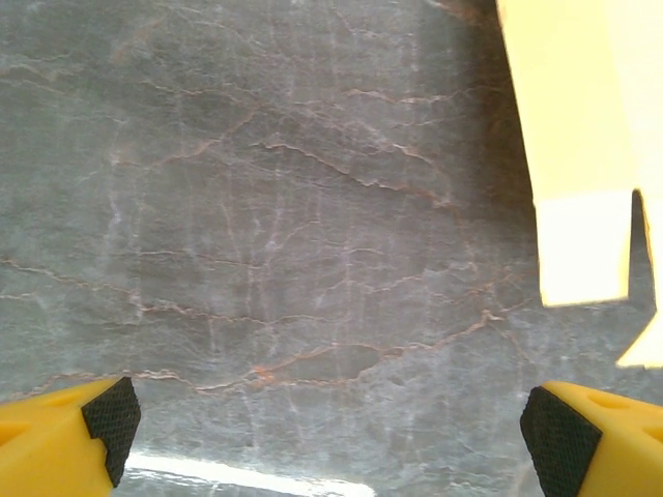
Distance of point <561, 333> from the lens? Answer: Its depth is about 9.5 inches.
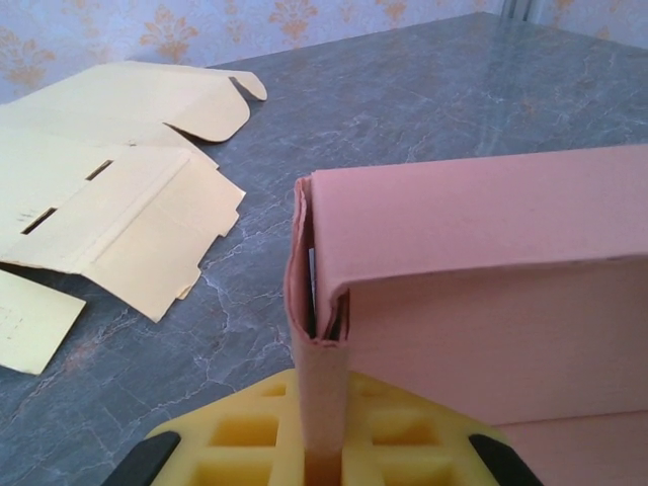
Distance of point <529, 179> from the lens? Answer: Its depth is about 2.9 inches.
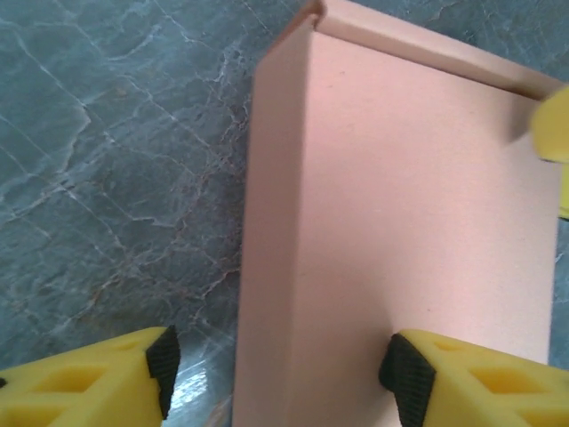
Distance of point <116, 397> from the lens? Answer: Its depth is about 2.4 inches.
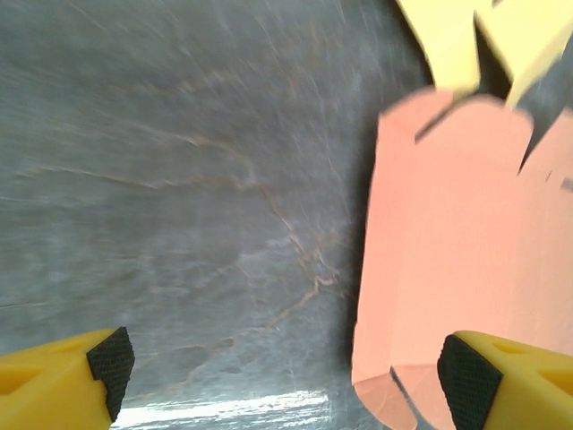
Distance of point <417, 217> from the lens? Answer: Its depth is about 8.8 inches.
